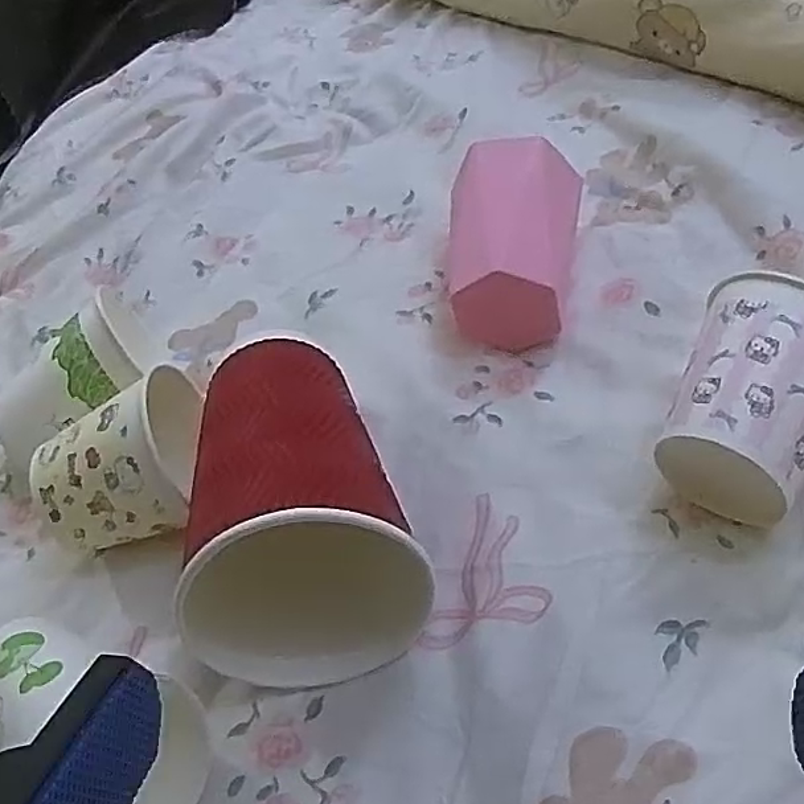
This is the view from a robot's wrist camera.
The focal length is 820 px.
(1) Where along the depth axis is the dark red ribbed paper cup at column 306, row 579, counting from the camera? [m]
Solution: about 0.269 m
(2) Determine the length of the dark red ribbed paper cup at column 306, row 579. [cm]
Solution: about 12.5 cm
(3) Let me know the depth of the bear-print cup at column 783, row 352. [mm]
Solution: about 266 mm
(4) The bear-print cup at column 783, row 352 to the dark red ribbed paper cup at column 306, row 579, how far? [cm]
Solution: about 18.1 cm
